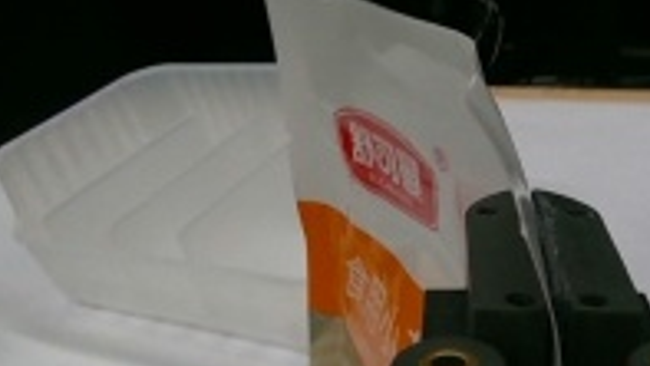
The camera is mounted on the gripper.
Compute the depth of the container at (163, 225) in camera coordinates.
39.6 cm
Checking: how far is the container at (163, 225) from the spot at (100, 232)?
5.3 cm
Measured from the camera, is the spot at (631, 219) farther than the spot at (559, 354)?
yes
From where this photo was taken, how far away is the spot at (595, 239)?
9.1 cm
Can you tell me whether the spot at (549, 179) or the spot at (173, 120) is closer to the camera?
the spot at (549, 179)
What distance separates the spot at (595, 239) from the spot at (559, 354)?
2.2 cm
Camera-to-spot at (641, 64) range?
196.9 cm
Compute the depth of the spot at (100, 232) in camera coordinates.
43.0 cm
